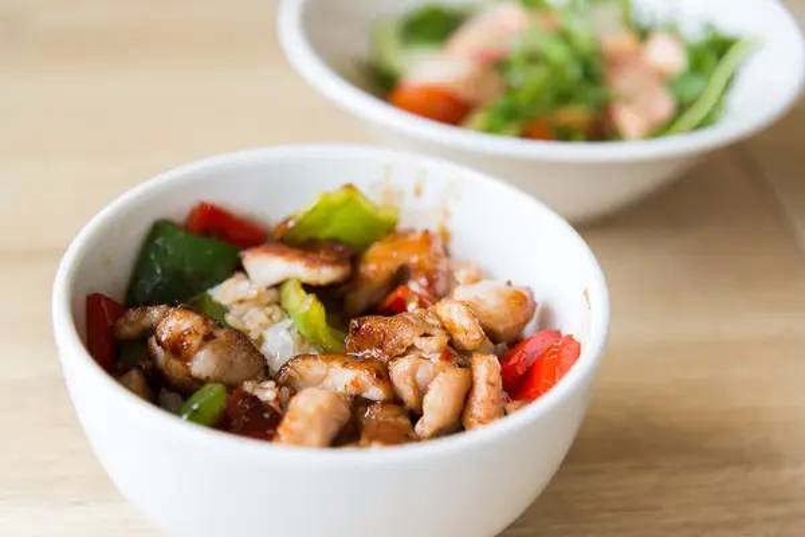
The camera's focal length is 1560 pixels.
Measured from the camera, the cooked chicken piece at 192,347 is 39 centimetres away.
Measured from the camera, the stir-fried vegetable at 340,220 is 44 centimetres away.
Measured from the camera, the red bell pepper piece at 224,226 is 44 centimetres away.
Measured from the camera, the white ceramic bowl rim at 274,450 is 35 centimetres away.
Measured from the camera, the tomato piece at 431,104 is 59 centimetres away.
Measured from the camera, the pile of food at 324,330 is 41 centimetres away.
